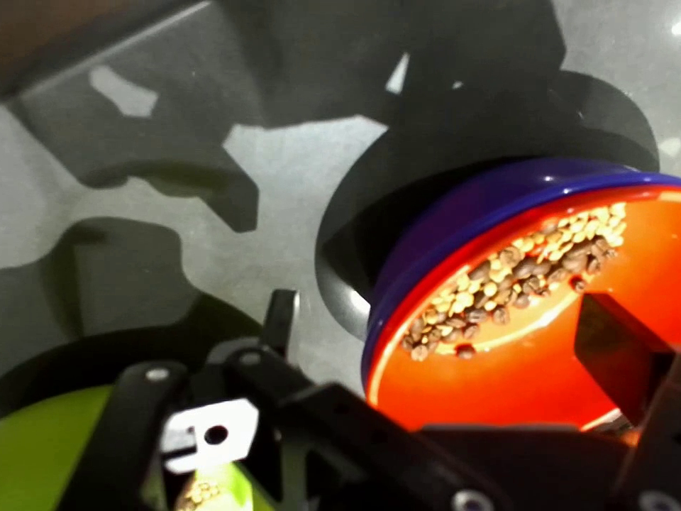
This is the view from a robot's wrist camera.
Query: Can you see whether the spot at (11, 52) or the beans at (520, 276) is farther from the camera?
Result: the beans at (520, 276)
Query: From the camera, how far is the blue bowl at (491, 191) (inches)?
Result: roughly 6.8 inches
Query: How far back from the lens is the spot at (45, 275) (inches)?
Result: roughly 7.4 inches
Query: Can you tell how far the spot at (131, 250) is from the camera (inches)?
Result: roughly 7.3 inches
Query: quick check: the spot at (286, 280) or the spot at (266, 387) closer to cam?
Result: the spot at (266, 387)
